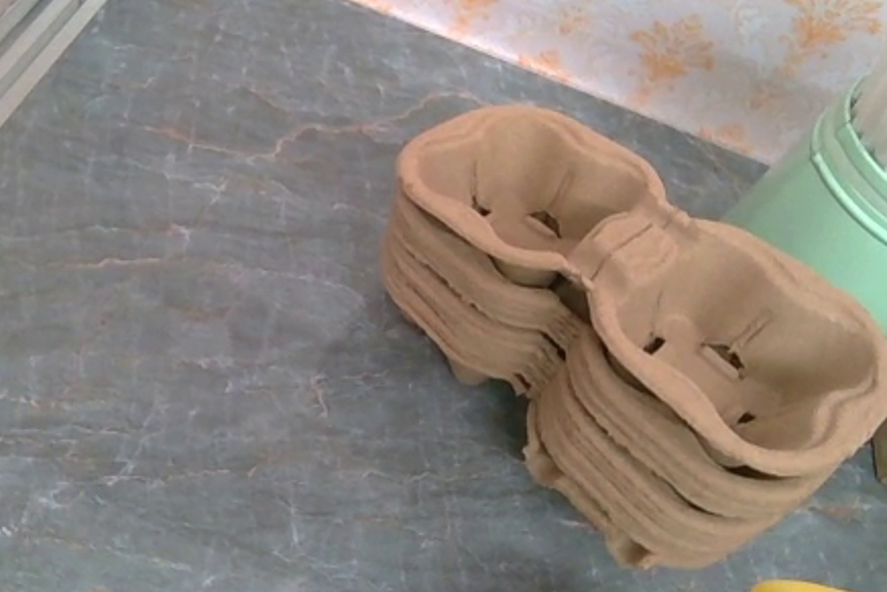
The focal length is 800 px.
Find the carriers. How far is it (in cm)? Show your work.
Position in the image: (645, 320)
Opposite edges: (429, 130), (806, 498)
Size in pixels = √((806 − 429)² + (498 − 130)²) = 527 px
Actual size ≈ 21.4 cm
Depth = focal length × actual size ÷ size in pixels = 800 × 21.4 ÷ 527 = 32.5 cm
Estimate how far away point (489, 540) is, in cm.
37.9
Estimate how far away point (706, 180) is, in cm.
54.1
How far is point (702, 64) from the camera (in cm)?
54.5
